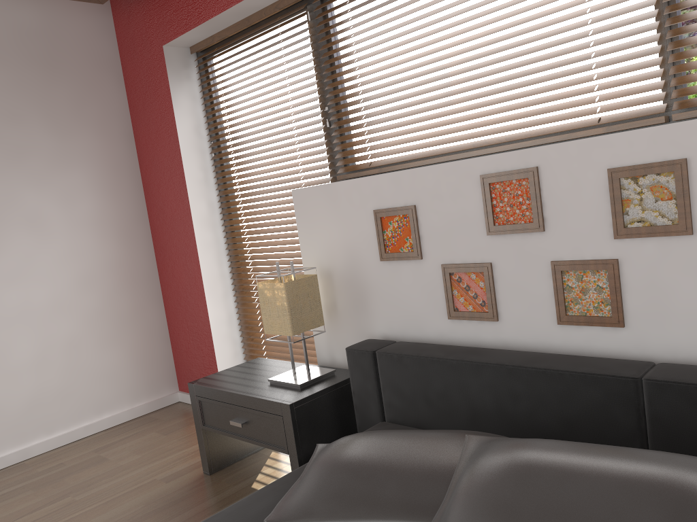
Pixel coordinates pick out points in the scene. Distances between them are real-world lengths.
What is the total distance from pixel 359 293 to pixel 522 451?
1236 millimetres

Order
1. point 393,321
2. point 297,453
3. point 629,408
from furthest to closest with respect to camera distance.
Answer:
point 393,321 > point 297,453 > point 629,408

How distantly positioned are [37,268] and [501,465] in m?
2.88

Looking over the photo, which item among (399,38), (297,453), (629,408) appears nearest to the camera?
(629,408)

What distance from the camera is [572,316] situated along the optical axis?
6.03 feet

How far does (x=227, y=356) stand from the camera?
356 centimetres

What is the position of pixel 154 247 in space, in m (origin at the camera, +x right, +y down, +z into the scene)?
(-1.21, -0.08, 3.78)

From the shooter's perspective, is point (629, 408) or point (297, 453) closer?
point (629, 408)

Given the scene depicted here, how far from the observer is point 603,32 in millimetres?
1896

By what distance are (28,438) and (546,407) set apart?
278 centimetres

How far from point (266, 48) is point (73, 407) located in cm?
224

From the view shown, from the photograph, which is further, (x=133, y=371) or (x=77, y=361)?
(x=133, y=371)

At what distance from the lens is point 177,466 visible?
9.30ft

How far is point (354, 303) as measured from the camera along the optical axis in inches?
98.2

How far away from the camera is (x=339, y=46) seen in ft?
9.04

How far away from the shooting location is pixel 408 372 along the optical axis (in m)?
2.10

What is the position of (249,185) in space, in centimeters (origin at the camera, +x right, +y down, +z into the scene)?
(-56, -43, 339)

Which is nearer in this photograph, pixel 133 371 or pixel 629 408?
pixel 629 408

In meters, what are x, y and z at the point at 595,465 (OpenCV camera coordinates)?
(0.49, 0.40, 1.19)

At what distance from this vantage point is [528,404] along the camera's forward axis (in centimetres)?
179

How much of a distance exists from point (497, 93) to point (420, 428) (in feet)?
4.02

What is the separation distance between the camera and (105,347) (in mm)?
3548

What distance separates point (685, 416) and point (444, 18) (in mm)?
1595
